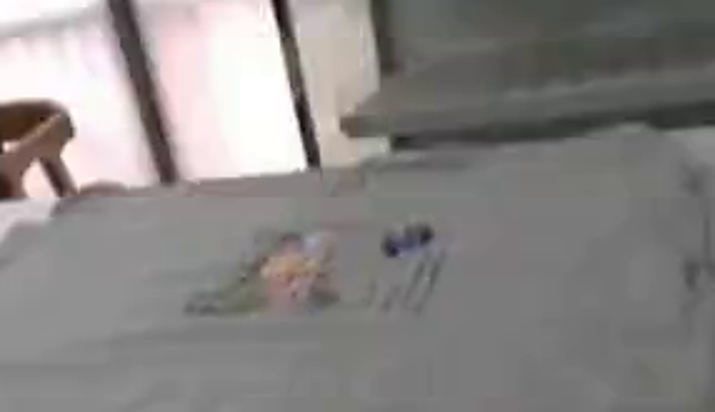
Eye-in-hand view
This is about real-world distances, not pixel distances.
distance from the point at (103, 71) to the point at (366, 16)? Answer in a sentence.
The 3D distance between the point at (103, 71) and the point at (366, 16) comes to 74 centimeters.

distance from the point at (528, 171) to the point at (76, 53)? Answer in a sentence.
The 3D distance between the point at (528, 171) and the point at (76, 53) comes to 179 centimeters.

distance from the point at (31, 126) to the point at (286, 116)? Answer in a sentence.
The 3D distance between the point at (31, 126) and the point at (286, 116) comes to 60 centimeters.

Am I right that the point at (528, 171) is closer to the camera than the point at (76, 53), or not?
yes

